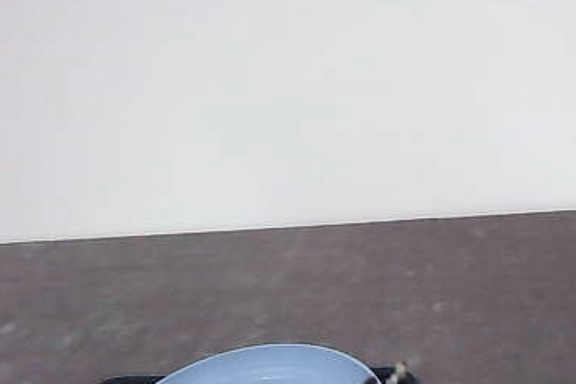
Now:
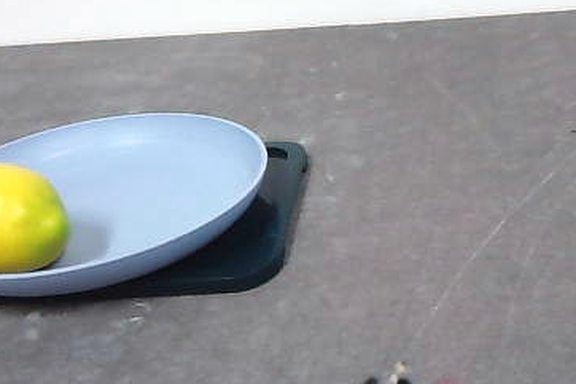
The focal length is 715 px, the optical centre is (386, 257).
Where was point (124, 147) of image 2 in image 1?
[260, 374]
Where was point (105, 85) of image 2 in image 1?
[231, 287]
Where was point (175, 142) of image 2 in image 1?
[303, 371]
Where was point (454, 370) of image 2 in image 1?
out of view
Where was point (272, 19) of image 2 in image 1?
[370, 214]
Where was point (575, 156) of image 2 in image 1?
out of view
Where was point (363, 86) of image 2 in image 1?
[457, 296]
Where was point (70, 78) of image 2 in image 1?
[200, 279]
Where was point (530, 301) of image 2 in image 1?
out of view
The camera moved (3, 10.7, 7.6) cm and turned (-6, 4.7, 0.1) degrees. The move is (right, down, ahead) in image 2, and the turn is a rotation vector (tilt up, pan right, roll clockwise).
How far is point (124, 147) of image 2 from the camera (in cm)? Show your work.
Match in image 1: (260, 374)
Lens distortion: small
Corrected for the turn = (260, 374) rotated by (6, -4.7, -0.1) degrees = (200, 300)
Disparity in y = 300 − 147 = 153 px
Pixels from centre = 300 − 257 = 43 px
Depth = (focal length × move down − pixels from centre × move ahead) / disparity = (715 × 10.7 − 43 × 7.6) / 153 = (7650.5 − 326.8) / 153 = 7323.7 / 153 = 47.9 cm
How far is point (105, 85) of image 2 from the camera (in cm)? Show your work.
Match in image 1: (231, 287)
Lens distortion: small
Corrected for the turn = (231, 287) rotated by (6, -4.7, -0.1) degrees = (168, 212)
Disparity in y = 212 − 85 = 127 px
Pixels from centre = 212 − 257 = -45 px
Depth = (focal length × move down − pixels from centre × move ahead) / disparity = (715 × 10.7 − (-45) × 7.6) / 127 = (7650.5 − (-342)) / 127 = 7992.5 / 127 = 62.9 cm
